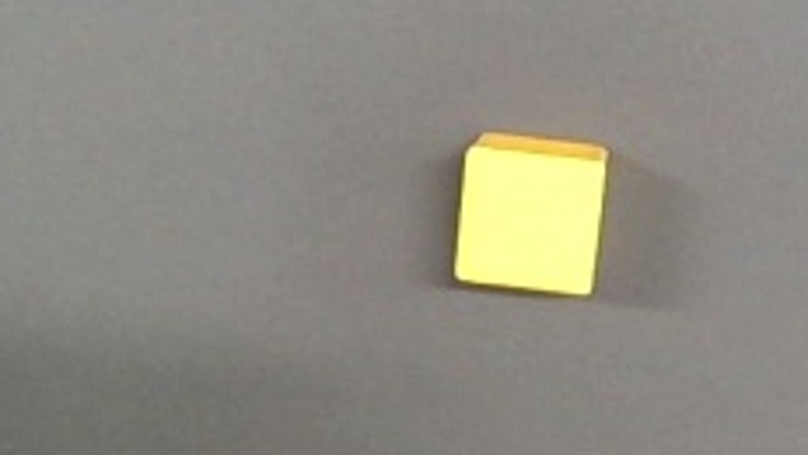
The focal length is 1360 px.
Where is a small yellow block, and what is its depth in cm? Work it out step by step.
Position in the image: (533, 194)
Edges: (522, 289), (539, 140)
Apparent size = √((539 - 522)² + (289 - 140)²) = 150 px
Physical size ≈ 5.5 cm
Distance from the camera = focal length × physical size / apparent size = 1360 × 5.5 / 150 = 49.9 cm
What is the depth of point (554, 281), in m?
0.498
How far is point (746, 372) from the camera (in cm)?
55.1
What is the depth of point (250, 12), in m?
0.527
